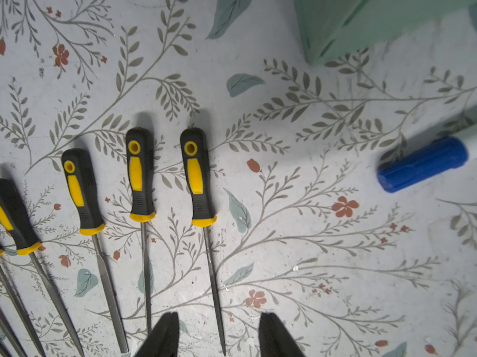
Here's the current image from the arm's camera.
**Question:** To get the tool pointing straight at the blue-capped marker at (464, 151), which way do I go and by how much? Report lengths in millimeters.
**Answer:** 127 millimeters right, 55 millimeters up

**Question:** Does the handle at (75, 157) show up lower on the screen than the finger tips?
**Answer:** no

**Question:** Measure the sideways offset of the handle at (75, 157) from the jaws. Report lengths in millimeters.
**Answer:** 107 millimeters left

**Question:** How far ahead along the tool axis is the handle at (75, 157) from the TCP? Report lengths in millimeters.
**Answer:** 94 millimeters

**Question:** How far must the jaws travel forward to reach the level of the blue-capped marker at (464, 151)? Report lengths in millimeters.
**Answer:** 54 millimeters

